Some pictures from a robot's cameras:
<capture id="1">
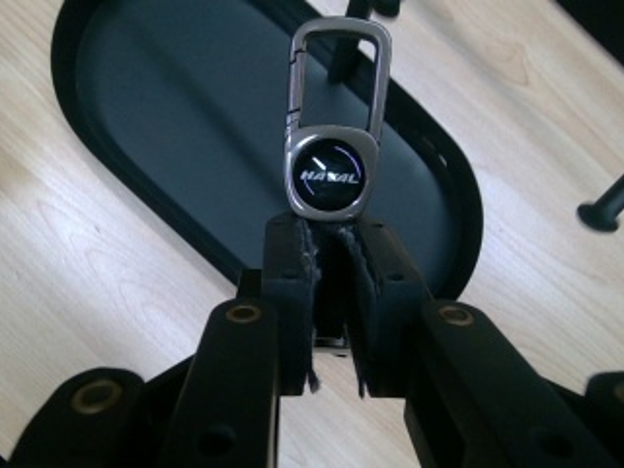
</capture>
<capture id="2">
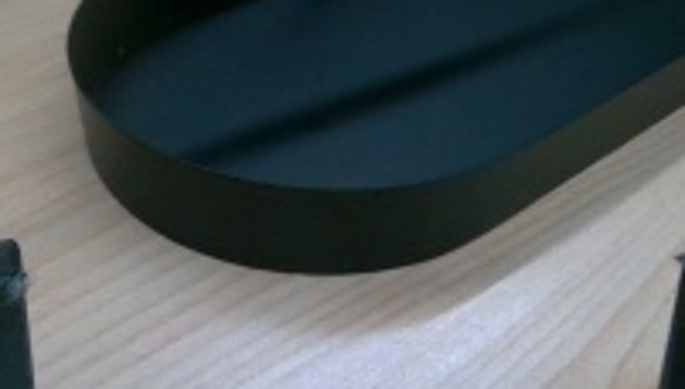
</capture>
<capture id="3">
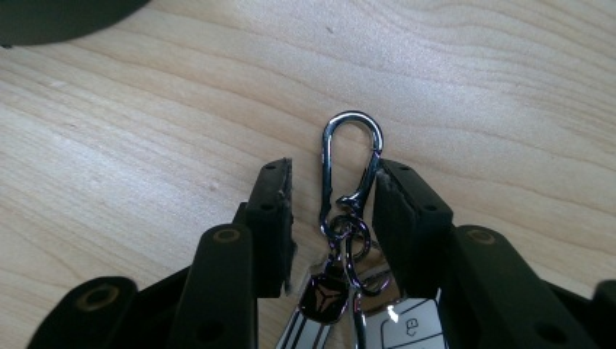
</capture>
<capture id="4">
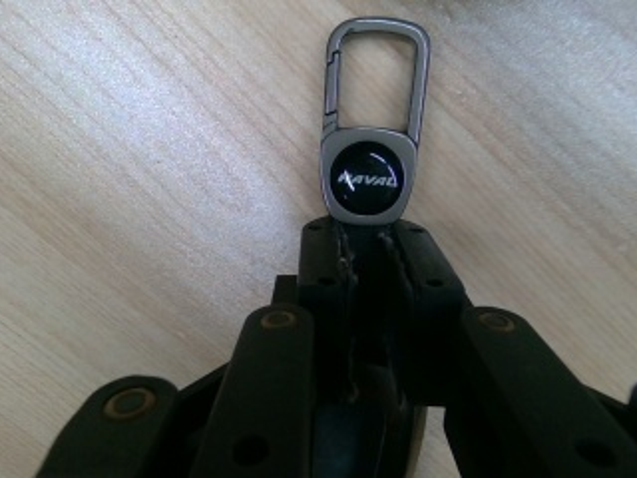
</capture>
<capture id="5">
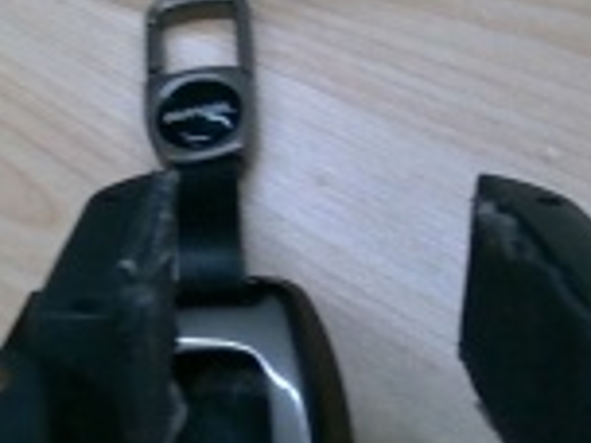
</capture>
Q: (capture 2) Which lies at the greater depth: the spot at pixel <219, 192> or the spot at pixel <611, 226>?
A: spot at pixel <611, 226>
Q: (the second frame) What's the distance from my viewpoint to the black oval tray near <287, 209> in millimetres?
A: 182
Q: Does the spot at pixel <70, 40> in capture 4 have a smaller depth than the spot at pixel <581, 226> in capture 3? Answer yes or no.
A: yes
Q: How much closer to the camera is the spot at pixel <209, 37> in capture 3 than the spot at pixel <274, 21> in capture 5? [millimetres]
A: 64
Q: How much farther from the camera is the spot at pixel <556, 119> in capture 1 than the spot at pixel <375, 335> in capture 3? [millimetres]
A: 194
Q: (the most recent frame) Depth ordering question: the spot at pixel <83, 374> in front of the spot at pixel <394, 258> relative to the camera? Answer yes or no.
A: yes
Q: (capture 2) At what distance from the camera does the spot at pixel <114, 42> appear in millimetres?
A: 252
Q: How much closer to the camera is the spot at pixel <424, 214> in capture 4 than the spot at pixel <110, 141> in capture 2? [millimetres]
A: 91
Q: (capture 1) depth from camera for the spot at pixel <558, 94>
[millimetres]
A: 298
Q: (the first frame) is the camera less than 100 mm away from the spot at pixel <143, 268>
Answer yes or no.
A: no
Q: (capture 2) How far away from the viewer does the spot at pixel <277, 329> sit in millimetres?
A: 183
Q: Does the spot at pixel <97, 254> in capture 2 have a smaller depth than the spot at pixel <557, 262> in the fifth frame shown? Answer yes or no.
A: no
